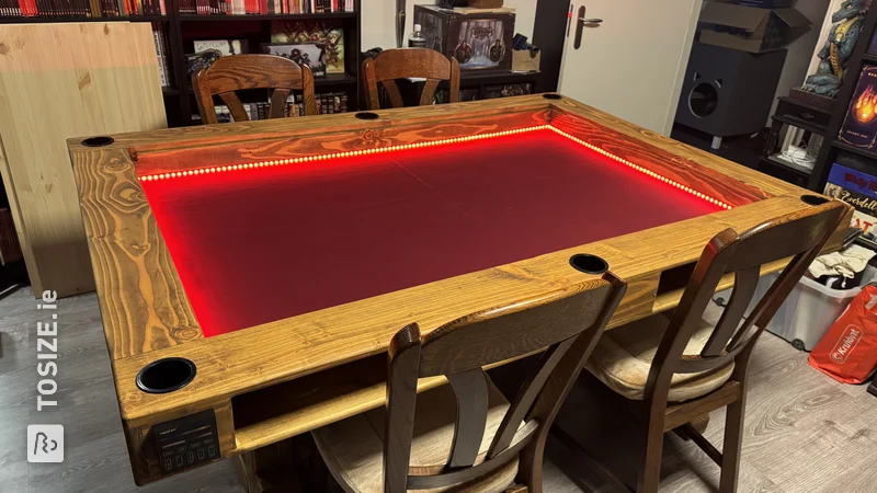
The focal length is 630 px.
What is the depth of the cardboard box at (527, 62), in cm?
357.6
